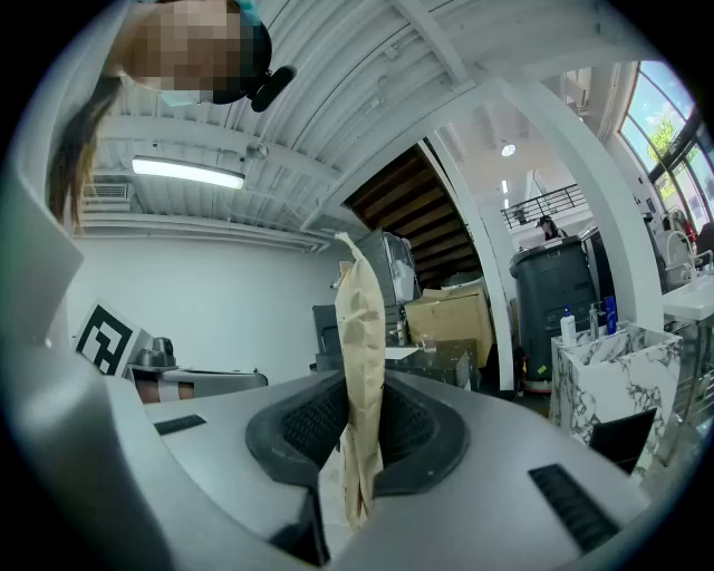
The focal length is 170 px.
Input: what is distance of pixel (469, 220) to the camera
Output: Approximately 107.3 cm.
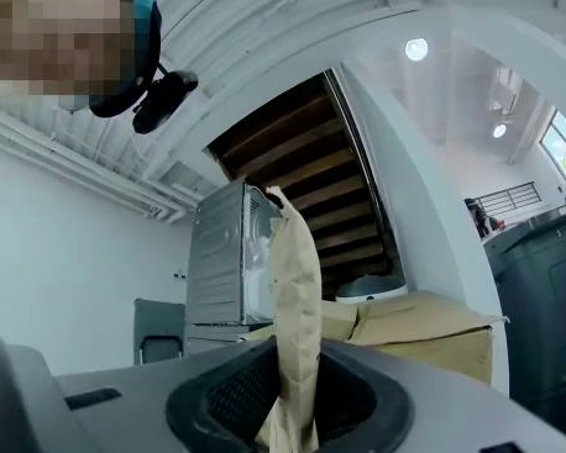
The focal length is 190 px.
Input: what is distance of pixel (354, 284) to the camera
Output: Approximately 116.9 cm.
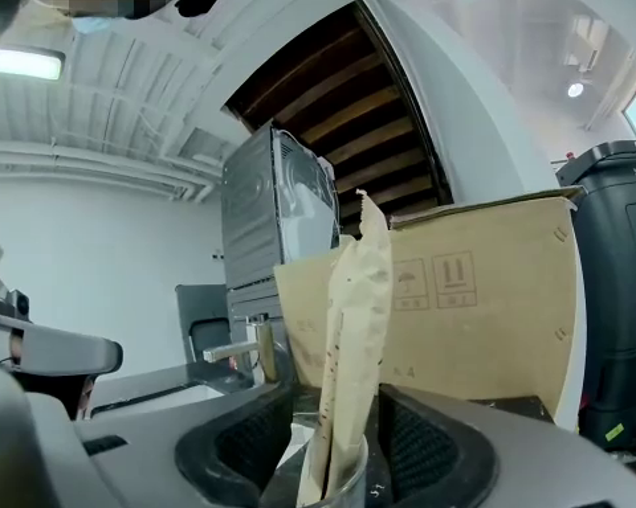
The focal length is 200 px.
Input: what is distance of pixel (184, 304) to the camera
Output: Approximately 189.0 cm.
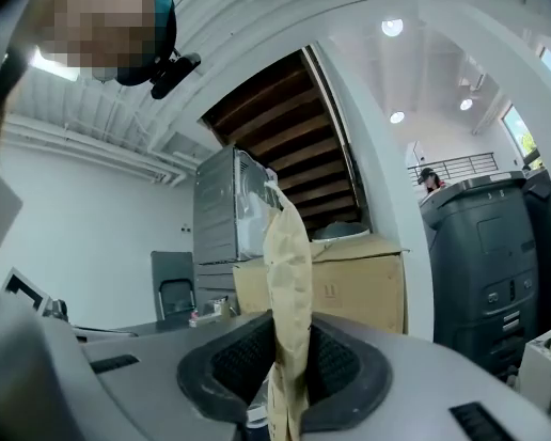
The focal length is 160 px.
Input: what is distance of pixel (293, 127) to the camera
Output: Approximately 164.8 cm.
